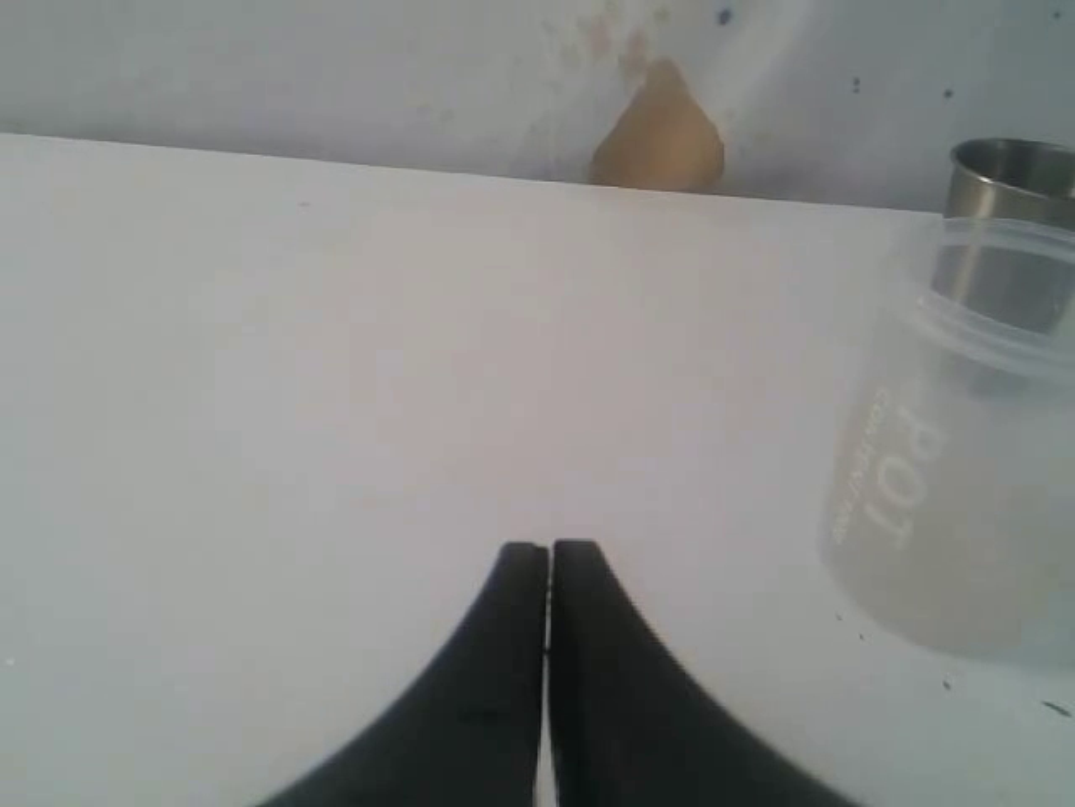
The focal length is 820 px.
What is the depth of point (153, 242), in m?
0.557
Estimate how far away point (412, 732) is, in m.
0.070
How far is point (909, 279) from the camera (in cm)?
27.6
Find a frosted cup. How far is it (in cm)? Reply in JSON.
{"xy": [949, 513], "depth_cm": 28.1}
